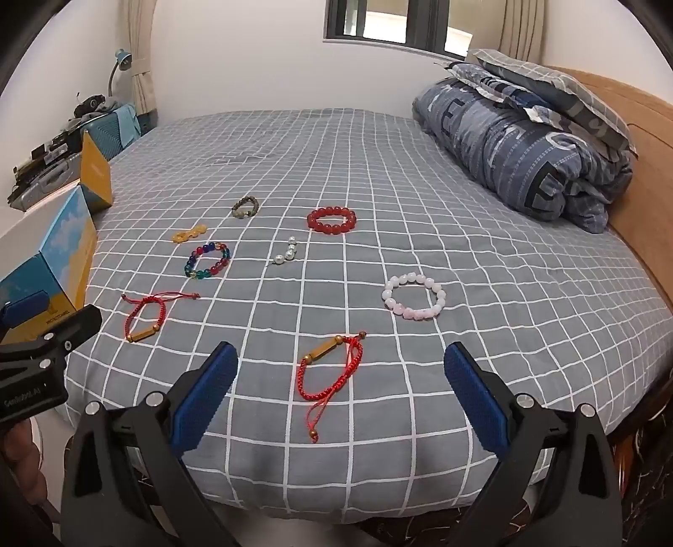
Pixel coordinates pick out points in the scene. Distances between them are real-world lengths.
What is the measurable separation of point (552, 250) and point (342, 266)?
0.409m

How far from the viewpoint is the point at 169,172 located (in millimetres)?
601

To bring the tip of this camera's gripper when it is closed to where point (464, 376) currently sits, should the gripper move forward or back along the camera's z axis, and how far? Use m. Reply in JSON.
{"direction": "back", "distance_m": 0.038}

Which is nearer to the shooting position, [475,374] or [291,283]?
[475,374]

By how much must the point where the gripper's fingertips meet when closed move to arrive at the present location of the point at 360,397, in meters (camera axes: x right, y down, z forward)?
(0.013, 0.065, 0.067)

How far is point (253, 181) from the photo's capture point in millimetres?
535

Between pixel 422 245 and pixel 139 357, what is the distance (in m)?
0.391

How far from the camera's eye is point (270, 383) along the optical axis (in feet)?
0.656

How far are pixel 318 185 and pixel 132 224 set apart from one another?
397 mm

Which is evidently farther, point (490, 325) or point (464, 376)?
point (490, 325)

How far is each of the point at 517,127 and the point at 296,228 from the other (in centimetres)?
59.4

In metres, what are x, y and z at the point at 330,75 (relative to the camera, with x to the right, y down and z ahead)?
(-0.061, -0.940, 0.969)

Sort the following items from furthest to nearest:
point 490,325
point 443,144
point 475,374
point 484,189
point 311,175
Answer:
point 443,144 → point 484,189 → point 311,175 → point 490,325 → point 475,374

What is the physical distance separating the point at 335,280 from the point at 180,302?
0.187 metres

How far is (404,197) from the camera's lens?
50.5cm

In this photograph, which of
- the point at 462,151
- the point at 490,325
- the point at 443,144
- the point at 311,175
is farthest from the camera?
the point at 443,144

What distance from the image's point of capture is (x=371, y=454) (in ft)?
0.527

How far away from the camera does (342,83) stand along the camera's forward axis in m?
0.997

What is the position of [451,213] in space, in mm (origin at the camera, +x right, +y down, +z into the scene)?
(206, -117, 458)

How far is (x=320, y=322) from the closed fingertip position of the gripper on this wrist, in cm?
13.3

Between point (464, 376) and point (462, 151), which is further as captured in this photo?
point (462, 151)

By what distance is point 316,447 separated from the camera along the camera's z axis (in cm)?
16.3

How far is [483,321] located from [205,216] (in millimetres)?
455

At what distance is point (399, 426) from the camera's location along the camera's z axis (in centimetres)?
17.6

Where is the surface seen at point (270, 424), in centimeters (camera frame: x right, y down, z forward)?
(-5.8, 11.8, 17.3)

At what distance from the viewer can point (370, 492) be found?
0.458ft

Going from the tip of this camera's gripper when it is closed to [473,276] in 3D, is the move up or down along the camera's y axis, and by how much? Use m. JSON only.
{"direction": "up", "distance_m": 0.033}
